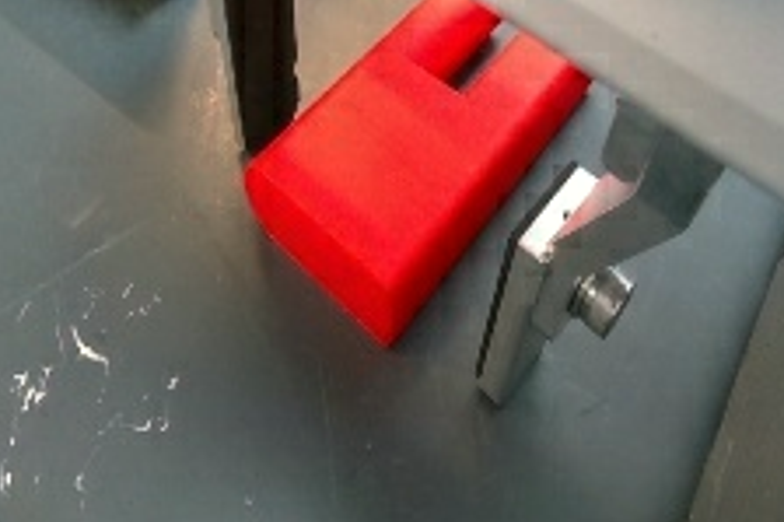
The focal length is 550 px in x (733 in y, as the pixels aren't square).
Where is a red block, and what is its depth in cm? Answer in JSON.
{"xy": [376, 190], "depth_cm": 13.3}
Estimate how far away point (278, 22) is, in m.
0.154
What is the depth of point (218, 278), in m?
0.149
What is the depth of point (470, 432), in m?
0.126
